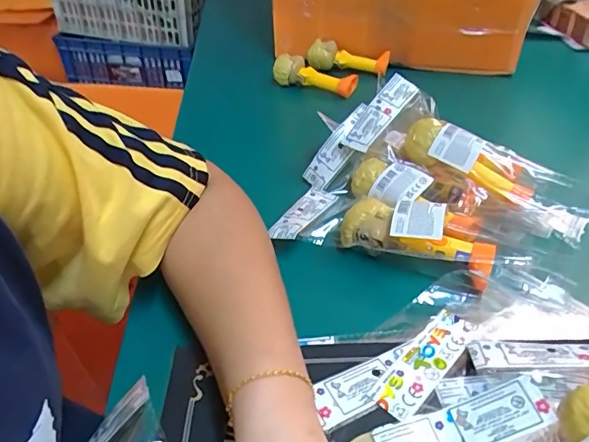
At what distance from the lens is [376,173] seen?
453mm

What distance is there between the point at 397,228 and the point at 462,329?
0.289 feet

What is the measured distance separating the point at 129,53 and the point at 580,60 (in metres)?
1.793

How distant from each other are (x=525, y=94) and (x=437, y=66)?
0.324 meters

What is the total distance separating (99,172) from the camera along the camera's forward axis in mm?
279

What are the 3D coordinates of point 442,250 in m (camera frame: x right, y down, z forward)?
(0.121, 0.024, 0.389)

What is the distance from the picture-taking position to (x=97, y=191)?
279 mm

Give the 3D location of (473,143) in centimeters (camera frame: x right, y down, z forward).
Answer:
(16.2, -7.0, 43.3)

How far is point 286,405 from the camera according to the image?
0.747 feet

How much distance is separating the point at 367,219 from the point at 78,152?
0.743 ft

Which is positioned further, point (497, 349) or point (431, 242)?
point (431, 242)

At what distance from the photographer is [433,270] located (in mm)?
394

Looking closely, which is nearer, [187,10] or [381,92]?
[381,92]

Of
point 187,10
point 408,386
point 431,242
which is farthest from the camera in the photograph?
point 187,10

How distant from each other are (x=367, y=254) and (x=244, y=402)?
0.211 meters

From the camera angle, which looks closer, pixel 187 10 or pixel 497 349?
pixel 497 349

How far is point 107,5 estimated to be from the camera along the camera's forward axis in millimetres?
2012

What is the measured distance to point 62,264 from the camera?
32.3 centimetres

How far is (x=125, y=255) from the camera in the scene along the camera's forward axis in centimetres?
30.1

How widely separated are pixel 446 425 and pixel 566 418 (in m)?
0.063

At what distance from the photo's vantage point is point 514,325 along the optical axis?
0.361 meters

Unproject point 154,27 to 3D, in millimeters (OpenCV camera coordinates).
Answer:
(-595, -820, 2026)

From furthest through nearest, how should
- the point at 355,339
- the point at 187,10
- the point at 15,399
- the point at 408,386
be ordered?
the point at 187,10
the point at 355,339
the point at 408,386
the point at 15,399
